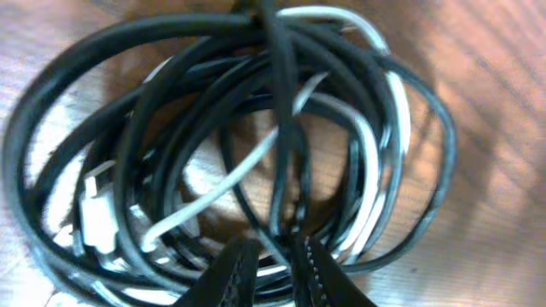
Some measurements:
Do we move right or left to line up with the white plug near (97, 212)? Left.
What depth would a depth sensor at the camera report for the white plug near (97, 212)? 8.5 cm.
